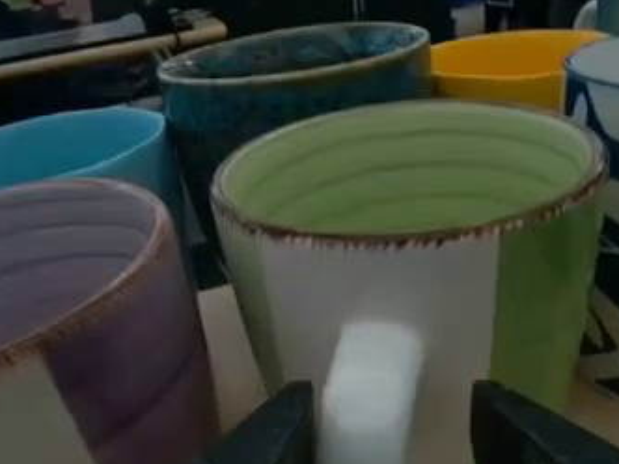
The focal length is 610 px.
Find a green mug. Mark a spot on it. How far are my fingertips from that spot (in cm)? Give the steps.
Where the fingertips would meet: at (400, 413), depth ≈ 11.0 cm
Green mug: at (418, 286), depth ≈ 11.6 cm
Forward = object depth − fingertip depth = 11.6 − 11.0 = 0.6 cm
Right of the fingertips ≈ 0.4 cm
Down from the fingertips ≈ -2.3 cm
Distance = √(forward² + right² + down²) = √(0.6² + 0.4² + (-2.3)²) = 2.4 cm
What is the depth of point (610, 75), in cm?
18.3
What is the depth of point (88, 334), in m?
0.095
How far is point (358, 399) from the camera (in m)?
0.107
